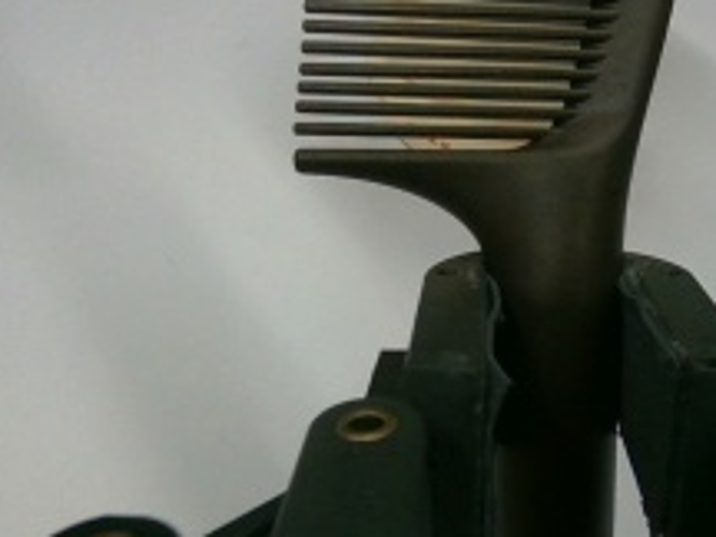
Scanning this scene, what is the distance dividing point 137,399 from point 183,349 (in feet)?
0.063

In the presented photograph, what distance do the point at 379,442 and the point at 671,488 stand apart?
32 millimetres

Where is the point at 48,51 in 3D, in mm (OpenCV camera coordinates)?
(-123, -88, 319)

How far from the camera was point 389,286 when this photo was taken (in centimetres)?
23.7

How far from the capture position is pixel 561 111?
0.093 meters

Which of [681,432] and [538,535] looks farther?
[538,535]

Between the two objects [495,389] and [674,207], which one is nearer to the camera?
[495,389]

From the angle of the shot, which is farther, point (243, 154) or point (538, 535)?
point (243, 154)

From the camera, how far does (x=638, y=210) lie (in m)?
0.244

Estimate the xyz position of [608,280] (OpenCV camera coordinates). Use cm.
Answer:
(3.3, 0.2, 9.1)

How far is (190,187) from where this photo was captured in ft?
0.886

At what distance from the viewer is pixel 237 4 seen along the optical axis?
1.078 feet

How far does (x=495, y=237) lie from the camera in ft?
0.307

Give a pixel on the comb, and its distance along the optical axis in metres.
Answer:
(522, 58), 0.095 metres

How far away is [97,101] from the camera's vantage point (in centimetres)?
30.0

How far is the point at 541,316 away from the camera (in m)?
0.092

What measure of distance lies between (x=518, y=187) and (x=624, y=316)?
0.022m
